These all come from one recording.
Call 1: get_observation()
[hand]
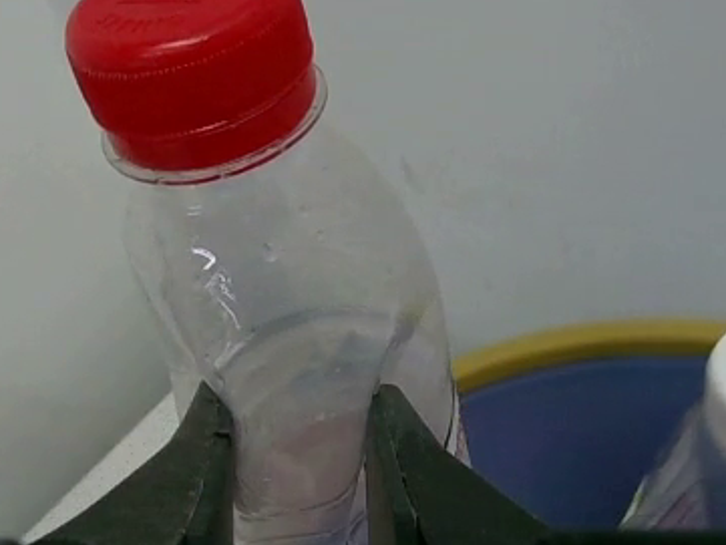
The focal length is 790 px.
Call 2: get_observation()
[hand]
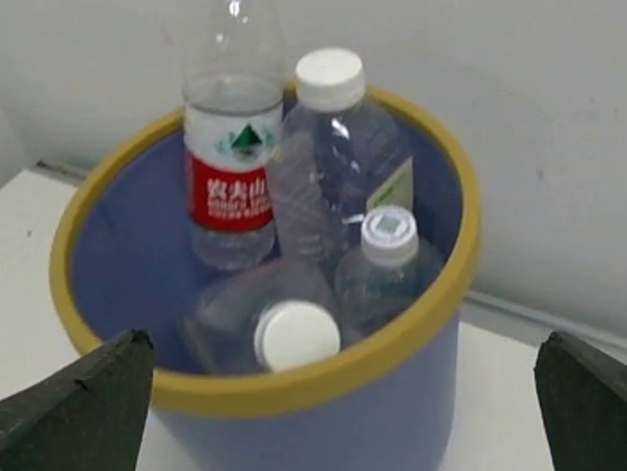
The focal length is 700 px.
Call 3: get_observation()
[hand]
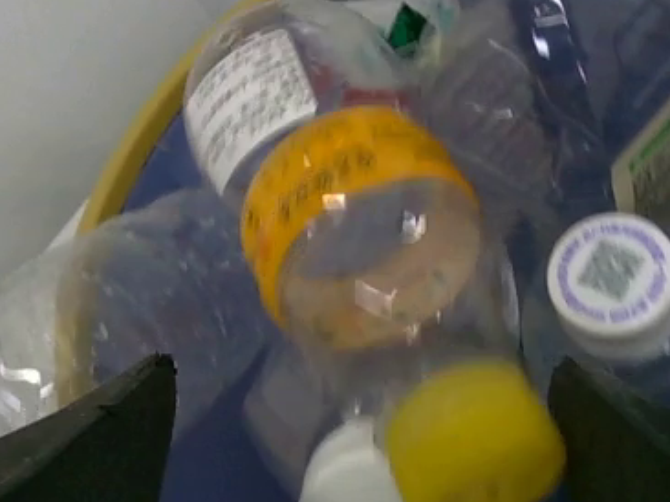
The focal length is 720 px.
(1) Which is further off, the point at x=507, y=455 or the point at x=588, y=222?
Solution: The point at x=588, y=222
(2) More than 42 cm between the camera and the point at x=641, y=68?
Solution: No
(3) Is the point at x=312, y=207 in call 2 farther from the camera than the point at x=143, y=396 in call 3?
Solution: Yes
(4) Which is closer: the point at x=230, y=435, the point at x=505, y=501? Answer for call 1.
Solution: The point at x=505, y=501
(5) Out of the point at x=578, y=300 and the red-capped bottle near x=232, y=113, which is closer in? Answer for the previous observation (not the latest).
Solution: The red-capped bottle near x=232, y=113
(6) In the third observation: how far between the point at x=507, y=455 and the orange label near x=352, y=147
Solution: 7.5 cm
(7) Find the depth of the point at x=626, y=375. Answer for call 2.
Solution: 11.2 cm
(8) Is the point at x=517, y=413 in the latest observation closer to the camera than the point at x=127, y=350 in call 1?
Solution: Yes
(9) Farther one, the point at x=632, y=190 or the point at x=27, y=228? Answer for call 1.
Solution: The point at x=27, y=228
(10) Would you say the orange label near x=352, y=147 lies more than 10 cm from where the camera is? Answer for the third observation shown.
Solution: Yes
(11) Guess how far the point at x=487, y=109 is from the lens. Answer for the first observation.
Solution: 43.2 cm
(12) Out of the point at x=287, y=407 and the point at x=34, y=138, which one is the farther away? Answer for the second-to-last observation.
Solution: The point at x=34, y=138
